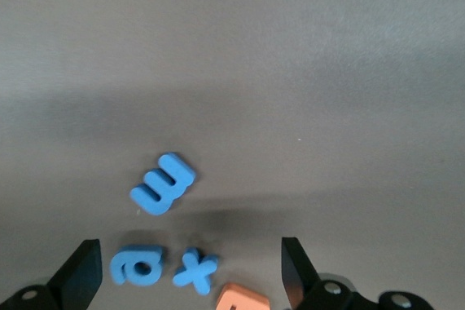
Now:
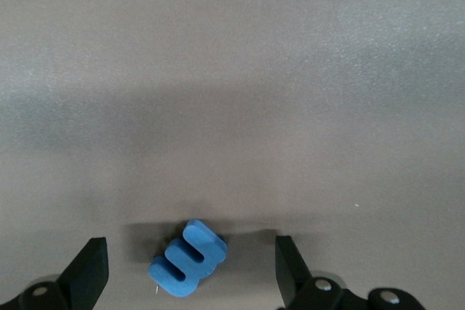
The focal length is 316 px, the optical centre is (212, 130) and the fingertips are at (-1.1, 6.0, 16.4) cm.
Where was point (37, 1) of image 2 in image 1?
out of view
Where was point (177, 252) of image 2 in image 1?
[154, 177]
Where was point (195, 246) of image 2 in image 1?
[169, 172]
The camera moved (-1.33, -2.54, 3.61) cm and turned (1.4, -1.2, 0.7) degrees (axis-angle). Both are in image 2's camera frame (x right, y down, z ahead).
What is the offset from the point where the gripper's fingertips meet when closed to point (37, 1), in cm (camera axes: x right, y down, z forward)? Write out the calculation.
Same point in image 1: out of view, so can't triangulate
Depth by eye: about 14.7 cm
Right of the camera = (x - centre x) * depth / focal length = (37 - 212) * 14.7 / 316 = -8.1 cm
Down from the camera = (y - centre y) * depth / focal length = (1 - 130) * 14.7 / 316 = -6.0 cm
From the fingertips = (right, down, depth) - fingertips = (-8.1, -6.0, 14.7) - (-1.1, 6.0, 16.4) = (-7.0, -12.0, -1.7) cm
If I closed now, would that point be between the fingertips? no
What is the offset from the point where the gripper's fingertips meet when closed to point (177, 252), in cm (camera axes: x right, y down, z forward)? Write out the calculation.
Same point in image 1: (154, 177)
Lens distortion: small
Corrected for the turn = (154, 177) rotated by (-1.4, 1.2, -0.7) degrees = (161, 185)
Parallax in y = 185 - 252 = -67 px
Pixels from centre = 185 - 130 = 55 px
Depth = (focal length * move down - pixels from centre * move ahead) / parallax = (316 * (-2.54) - 55 * 3.61) / (-67) = (-802.64 - 198.55) / (-67) = -1001.19 / (-67) = 14.9 cm
Right of the camera = (x - centre x) * depth / focal length = (177 - 212) * 14.9 / 316 = -1.7 cm
Down from the camera = (y - centre y) * depth / focal length = (252 - 130) * 14.9 / 316 = 5.8 cm
From the fingertips = (right, down, depth) - fingertips = (-1.7, 5.8, 14.9) - (-1.1, 6.0, 16.4) = (-0.6, -0.2, -1.5) cm
If I closed now, would that point be between the fingertips? yes
